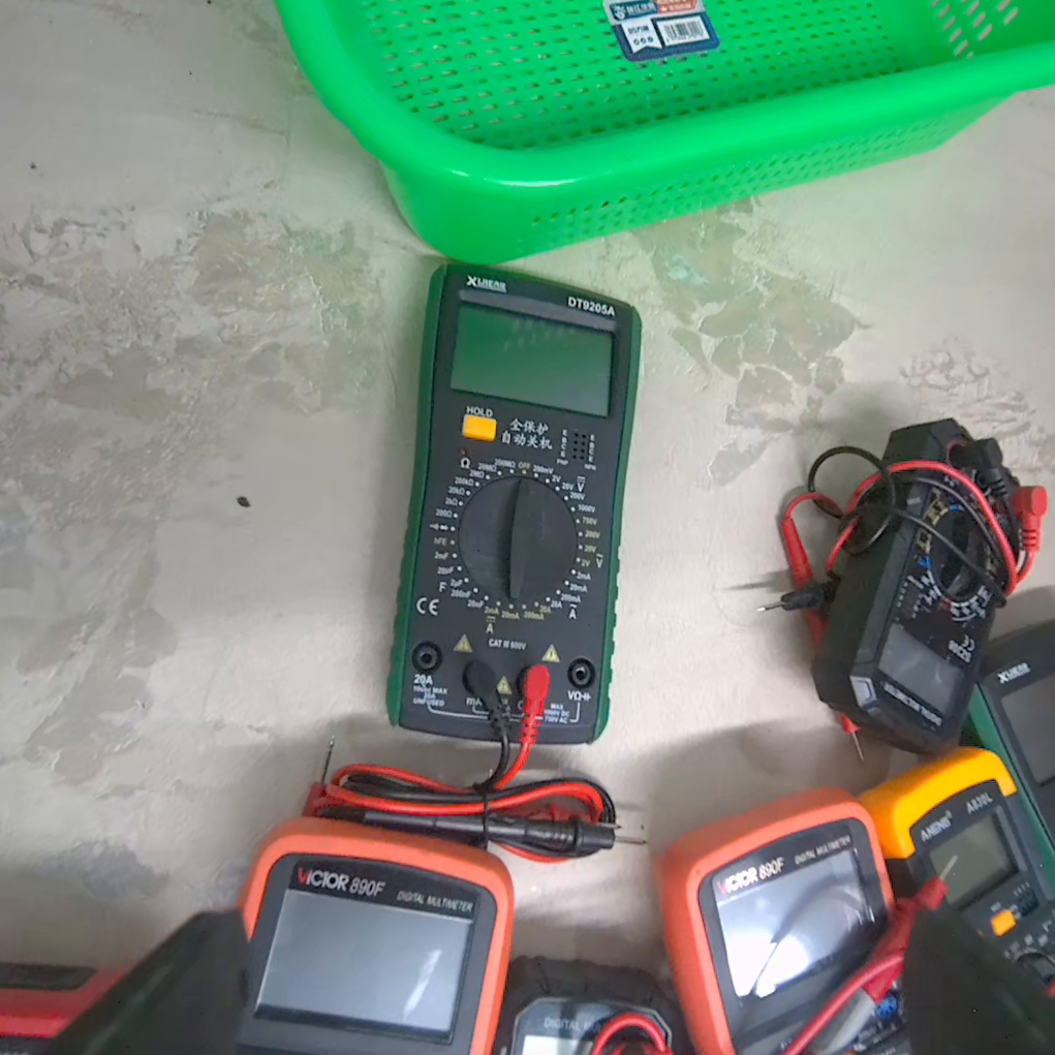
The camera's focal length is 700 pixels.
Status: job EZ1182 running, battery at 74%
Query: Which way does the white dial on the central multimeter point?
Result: The dial is black, not white.
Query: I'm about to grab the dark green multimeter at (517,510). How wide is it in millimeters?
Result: About 76 millimetres
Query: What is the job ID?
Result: EZ1182
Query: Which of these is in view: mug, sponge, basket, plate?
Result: Basket
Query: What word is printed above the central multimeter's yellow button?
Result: HOLD
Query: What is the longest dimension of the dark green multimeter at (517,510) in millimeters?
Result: About 149 millimetres
